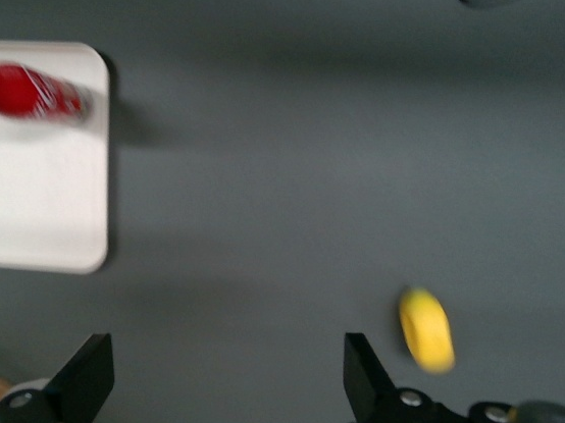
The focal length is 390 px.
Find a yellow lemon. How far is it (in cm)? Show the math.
Pixel: (425, 329)
Edges: (416, 288), (437, 373)
Apparent size = sqrt((437 - 416)^2 + (373 - 288)^2) = 88 px
Real size: about 9.1 cm
Depth = focal length * real size / apparent size = 390 * 9.1 / 88 = 40.3 cm
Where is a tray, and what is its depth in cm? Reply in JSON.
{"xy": [9, 206], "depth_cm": 48.3}
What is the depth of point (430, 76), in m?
0.44
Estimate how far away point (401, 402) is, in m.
0.09
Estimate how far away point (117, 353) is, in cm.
49.5
